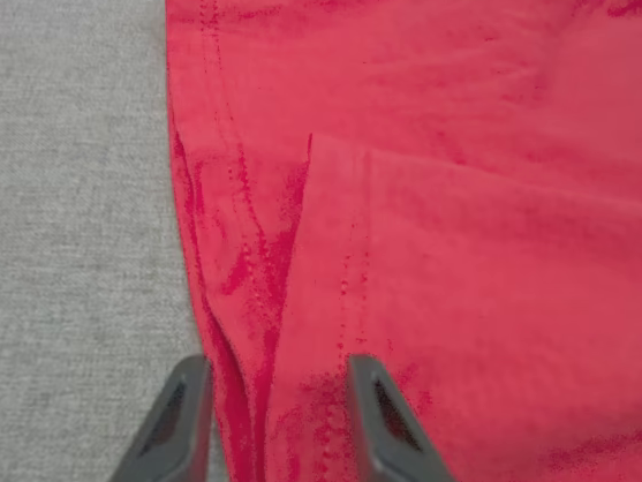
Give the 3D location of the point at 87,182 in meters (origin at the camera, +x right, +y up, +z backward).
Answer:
(-0.064, 0.016, -0.156)

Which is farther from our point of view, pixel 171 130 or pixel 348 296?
pixel 171 130

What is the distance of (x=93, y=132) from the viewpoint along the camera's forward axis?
0.172 metres

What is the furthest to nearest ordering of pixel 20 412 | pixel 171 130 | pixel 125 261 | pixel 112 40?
pixel 112 40
pixel 171 130
pixel 125 261
pixel 20 412

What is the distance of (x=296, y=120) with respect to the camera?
180mm

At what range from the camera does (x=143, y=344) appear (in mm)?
124

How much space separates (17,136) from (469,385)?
0.473ft

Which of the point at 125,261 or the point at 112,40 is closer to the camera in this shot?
the point at 125,261

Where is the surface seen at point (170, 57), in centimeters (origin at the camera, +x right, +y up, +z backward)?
(-5.1, 6.1, -19.8)

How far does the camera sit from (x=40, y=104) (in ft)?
0.589

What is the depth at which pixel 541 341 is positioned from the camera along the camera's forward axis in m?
0.129

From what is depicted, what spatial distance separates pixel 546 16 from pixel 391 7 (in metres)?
0.057

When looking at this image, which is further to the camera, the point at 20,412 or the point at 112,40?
the point at 112,40

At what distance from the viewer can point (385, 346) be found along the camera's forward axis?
0.123 metres

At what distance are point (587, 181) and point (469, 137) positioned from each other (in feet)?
0.121

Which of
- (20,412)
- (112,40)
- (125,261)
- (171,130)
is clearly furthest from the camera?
(112,40)

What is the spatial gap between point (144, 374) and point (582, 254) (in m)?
0.113

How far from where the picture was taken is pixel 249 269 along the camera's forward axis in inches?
5.45

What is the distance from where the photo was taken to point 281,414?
110 millimetres

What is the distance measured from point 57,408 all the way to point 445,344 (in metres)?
0.085

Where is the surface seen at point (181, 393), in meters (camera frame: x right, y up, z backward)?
(-0.024, -0.026, -0.093)

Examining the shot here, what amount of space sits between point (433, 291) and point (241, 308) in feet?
0.150

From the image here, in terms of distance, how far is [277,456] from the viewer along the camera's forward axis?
0.347 feet
